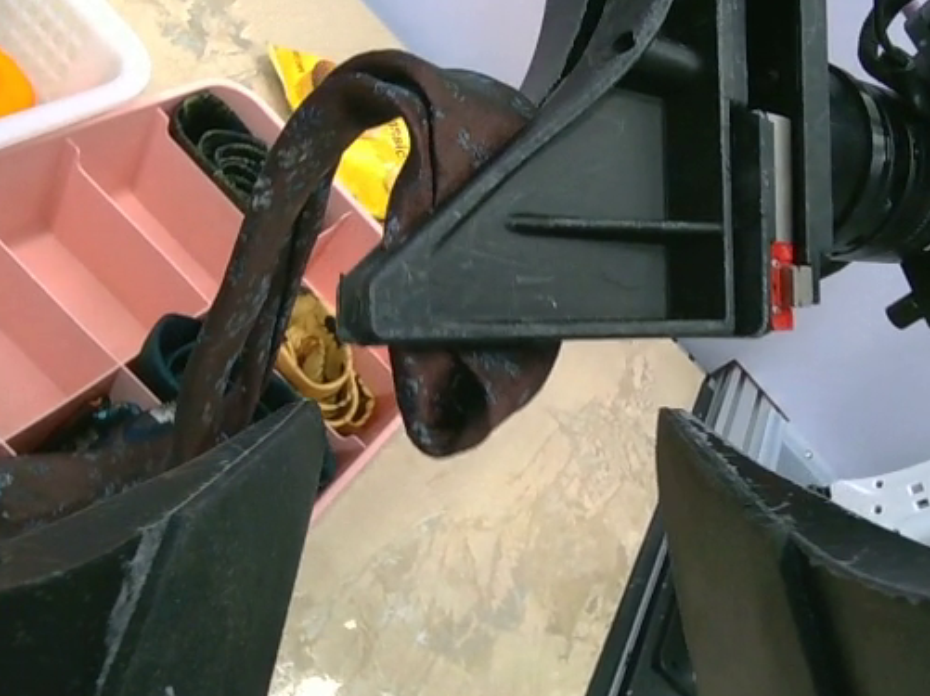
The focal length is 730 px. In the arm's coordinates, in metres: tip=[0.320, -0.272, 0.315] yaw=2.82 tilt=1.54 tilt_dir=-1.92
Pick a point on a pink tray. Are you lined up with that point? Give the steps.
Pink tray: at (65, 238)
Going straight down, the gripper lands at: (486, 418)
Gap right in the image ≈ -0.109 m
Gap up in the image ≈ 0.219 m
Image right, in the arm's axes = (cos(yaw), sin(yaw)) = (cos(2.82), sin(2.82)) = (-0.949, 0.316)
Image up, in the arm's axes = (-sin(yaw), cos(yaw)) = (-0.316, -0.949)
Move = gap right * image right + gap up * image up = -0.109 * (-0.949, 0.316) + 0.219 * (-0.316, -0.949) = (0.034, -0.242) m
New position = tip + move = (0.320, -0.272) + (0.034, -0.242) = (0.354, -0.514) m
Length of the move = sqrt(0.034^2 + (-0.242)^2) = 0.244 m
Lined up (within 0.02 m)? 0.244 >= 0.02, so no
